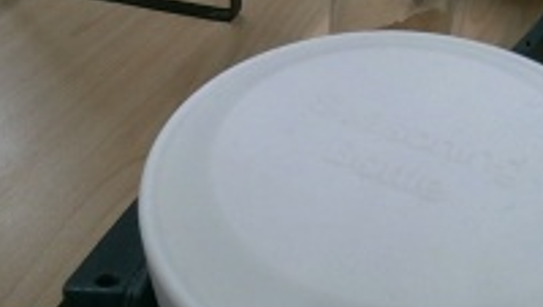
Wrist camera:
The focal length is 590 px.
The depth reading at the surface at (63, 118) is 0.287 m.
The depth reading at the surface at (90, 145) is 0.270 m.
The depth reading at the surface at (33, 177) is 0.256 m.
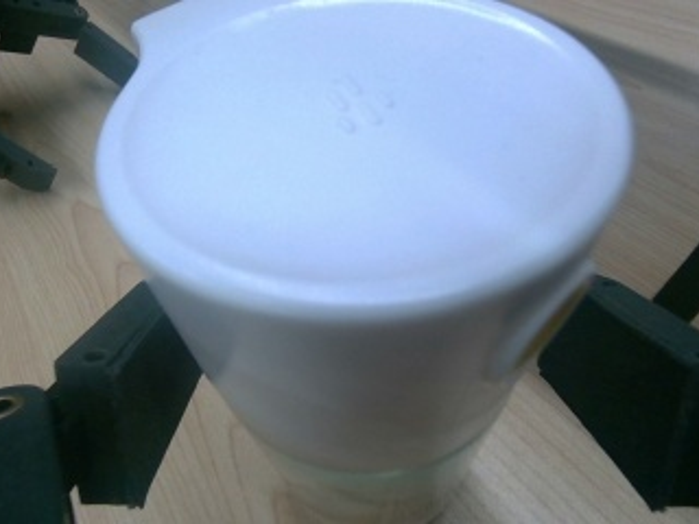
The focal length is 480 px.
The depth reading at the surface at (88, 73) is 0.317 m.
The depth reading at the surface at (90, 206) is 0.225 m.
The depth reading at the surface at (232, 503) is 0.136 m.
